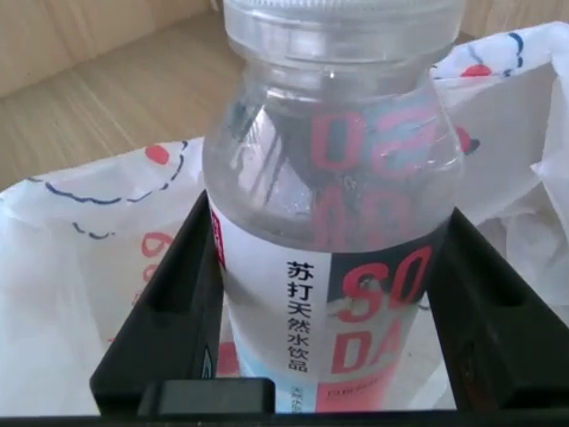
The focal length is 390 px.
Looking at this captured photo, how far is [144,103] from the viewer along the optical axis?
1.231 feet

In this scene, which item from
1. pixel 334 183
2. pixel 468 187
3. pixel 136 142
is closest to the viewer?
pixel 334 183

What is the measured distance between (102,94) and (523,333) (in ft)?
1.41

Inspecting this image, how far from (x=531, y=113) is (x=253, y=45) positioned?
0.594 feet

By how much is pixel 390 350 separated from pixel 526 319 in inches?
1.63

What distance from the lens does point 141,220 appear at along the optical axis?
0.578 feet

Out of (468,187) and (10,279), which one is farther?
(468,187)

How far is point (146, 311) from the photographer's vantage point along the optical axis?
81mm

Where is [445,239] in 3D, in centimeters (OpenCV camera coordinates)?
(4.2, 0.7, 10.1)

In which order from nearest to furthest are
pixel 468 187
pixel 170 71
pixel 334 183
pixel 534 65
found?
pixel 334 183, pixel 534 65, pixel 468 187, pixel 170 71

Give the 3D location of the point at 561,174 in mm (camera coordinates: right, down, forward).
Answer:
(146, -20, 203)

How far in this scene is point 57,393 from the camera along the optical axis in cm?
14.8

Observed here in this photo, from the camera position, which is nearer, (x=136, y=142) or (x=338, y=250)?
(x=338, y=250)

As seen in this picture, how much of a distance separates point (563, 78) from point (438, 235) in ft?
0.46

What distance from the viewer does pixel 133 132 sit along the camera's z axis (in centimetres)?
34.8

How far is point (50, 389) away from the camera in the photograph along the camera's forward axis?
146 millimetres

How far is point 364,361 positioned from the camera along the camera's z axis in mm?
104

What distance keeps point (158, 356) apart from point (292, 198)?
0.04 meters

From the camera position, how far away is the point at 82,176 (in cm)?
15.8

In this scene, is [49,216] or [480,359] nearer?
[480,359]

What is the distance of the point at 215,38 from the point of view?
0.44m

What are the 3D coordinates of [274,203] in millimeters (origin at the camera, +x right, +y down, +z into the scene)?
(-2, -2, 77)

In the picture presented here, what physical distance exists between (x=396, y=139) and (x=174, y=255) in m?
0.06
